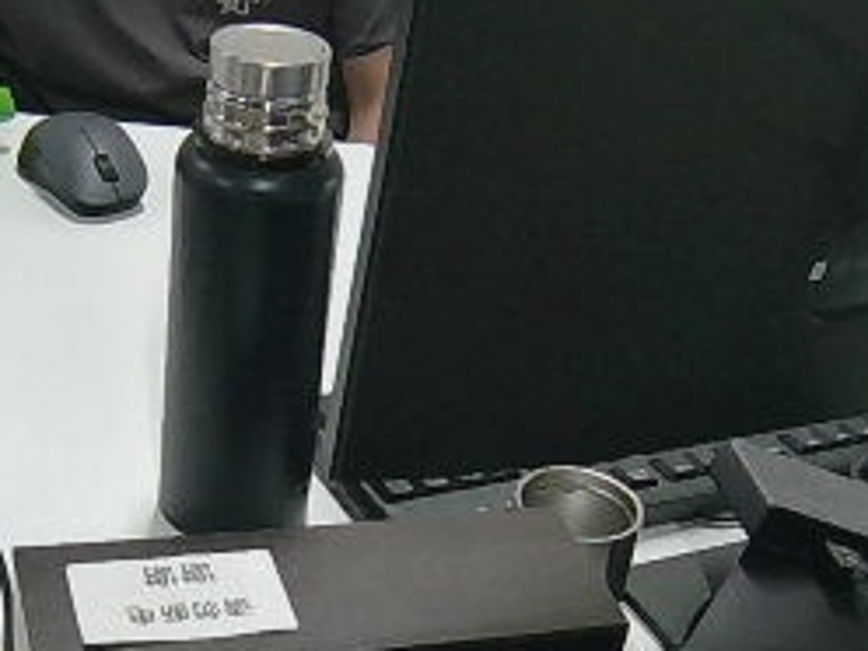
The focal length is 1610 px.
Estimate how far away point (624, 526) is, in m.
0.720
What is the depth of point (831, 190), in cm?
55.3
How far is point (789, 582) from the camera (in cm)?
69.8
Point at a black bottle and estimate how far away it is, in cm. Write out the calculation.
Pixel: (260, 169)
Endpoints: (172, 272), (326, 287)
Span in pixels = √((326 − 172)² + (287 − 272)²) = 155 px
Physical span ≈ 6.5 cm
Distance from the camera = focal length × physical span / span in pixels = 1610 × 6.5 / 155 = 67.5 cm
